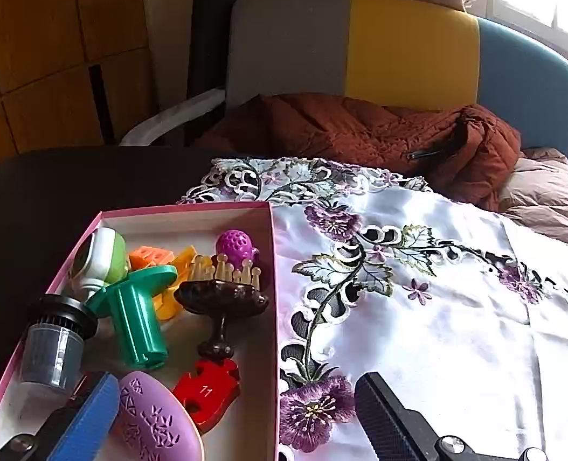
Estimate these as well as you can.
In this photo, does the spot at (138, 420) lie less than 7 cm from the point the shot was taken from? Format: JSON -> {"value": false}
Can you tell how far the spot at (409, 112) is from the camera, in centimeters? Format: JSON -> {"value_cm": 77.4}
what is distance of the spot at (353, 169) to the camera
Report lengths in centimeters. Format: JSON -> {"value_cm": 43.6}
Quick one: depth of the spot at (160, 308), in centimeters? Format: JSON -> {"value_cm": 22.4}
From this vantage point, how far off is the spot at (146, 45), in centimeters? Format: JSON -> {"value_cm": 121.1}
Please tell me the depth of the spot at (199, 39) as seen from the camera. Report lengths in centimeters. Format: JSON -> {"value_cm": 100.6}
At what distance from the camera does the spot at (273, 241) appear, in centimeters? Format: JSON -> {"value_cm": 27.3}
